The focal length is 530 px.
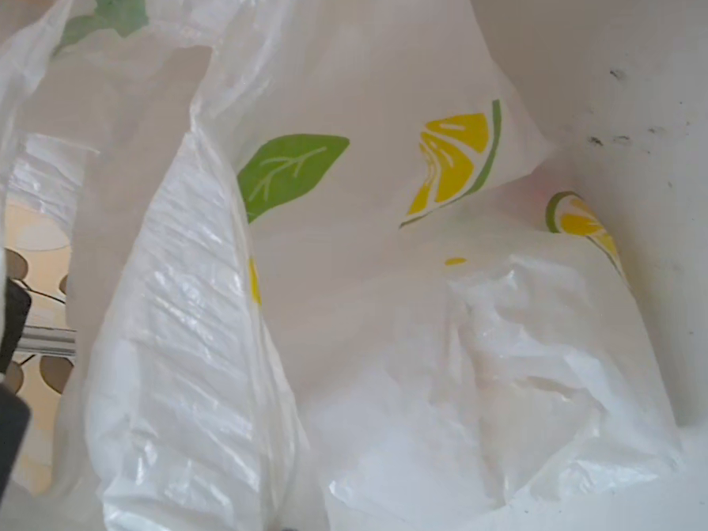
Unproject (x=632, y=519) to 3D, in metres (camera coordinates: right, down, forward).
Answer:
(0.136, 0.120, 0.295)

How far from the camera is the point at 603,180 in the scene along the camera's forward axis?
334 mm

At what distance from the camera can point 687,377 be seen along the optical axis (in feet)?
0.950

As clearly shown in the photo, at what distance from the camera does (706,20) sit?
0.312 m

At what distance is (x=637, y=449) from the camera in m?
0.280

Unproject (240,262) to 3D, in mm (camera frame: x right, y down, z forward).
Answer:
(-25, -1, 114)

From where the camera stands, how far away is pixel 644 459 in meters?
0.283

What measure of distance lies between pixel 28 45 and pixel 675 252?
0.306 m

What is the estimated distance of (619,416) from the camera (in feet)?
0.893

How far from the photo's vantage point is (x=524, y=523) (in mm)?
333

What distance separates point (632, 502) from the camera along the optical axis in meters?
0.296

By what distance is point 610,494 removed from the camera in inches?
11.98

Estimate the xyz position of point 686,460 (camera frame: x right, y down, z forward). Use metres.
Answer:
(0.155, 0.087, 0.284)
